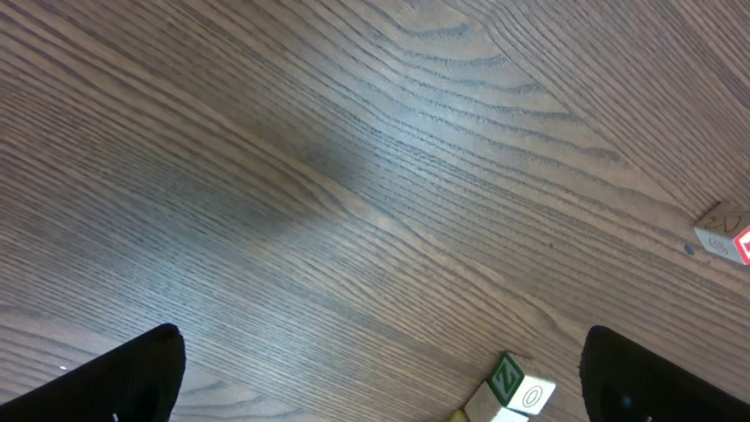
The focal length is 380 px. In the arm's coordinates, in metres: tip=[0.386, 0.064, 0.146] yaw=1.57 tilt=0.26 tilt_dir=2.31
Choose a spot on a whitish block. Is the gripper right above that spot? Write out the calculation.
Whitish block: pixel (722, 227)
Where the gripper would land: (328, 198)
Gap right in the image ≈ 0.292 m
Gap up in the image ≈ -0.030 m
Image right, in the arm's axes = (cos(yaw), sin(yaw)) = (cos(1.57), sin(1.57)) = (0.001, 1.000)
Image up, in the arm's axes = (-sin(yaw), cos(yaw)) = (-1.000, 0.001)
Move = gap right · image right + gap up · image up = 0.292 · (0.001, 1.000) + (-0.030) · (-1.000, 0.001) = (0.030, 0.292) m
Goal = tip + move = (0.386, 0.064) + (0.030, 0.292) = (0.416, 0.356) m
Distance to move = √(0.030² + 0.292²) = 0.294 m
Lined up (within 0.02 m)? 0.294 ≥ 0.02, so no
